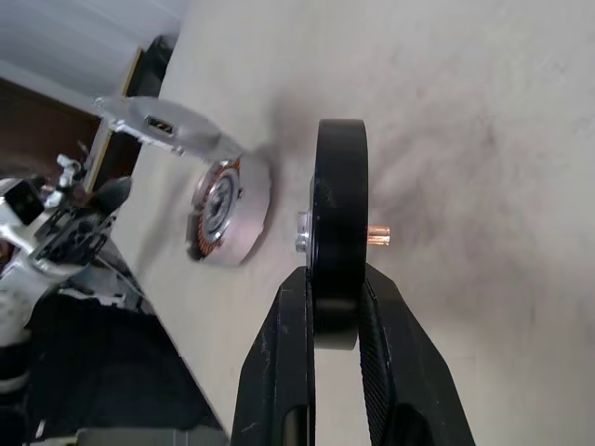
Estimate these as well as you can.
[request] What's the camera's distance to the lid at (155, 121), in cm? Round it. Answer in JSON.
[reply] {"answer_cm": 22}
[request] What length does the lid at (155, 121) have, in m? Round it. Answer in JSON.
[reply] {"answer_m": 0.09}
